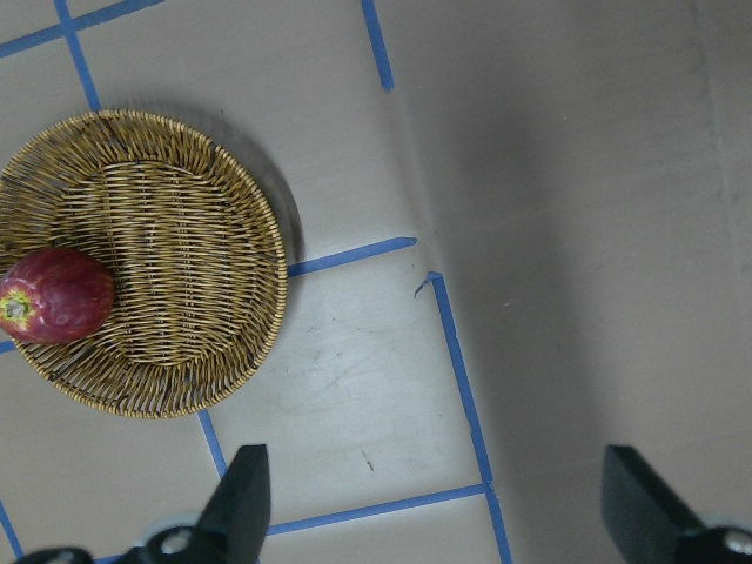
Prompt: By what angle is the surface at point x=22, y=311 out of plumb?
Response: 74 degrees

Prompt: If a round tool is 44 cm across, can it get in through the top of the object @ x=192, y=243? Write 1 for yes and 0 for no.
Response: 0

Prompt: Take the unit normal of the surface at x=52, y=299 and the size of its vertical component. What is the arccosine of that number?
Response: 40 degrees

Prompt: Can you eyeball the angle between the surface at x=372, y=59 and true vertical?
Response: 90 degrees

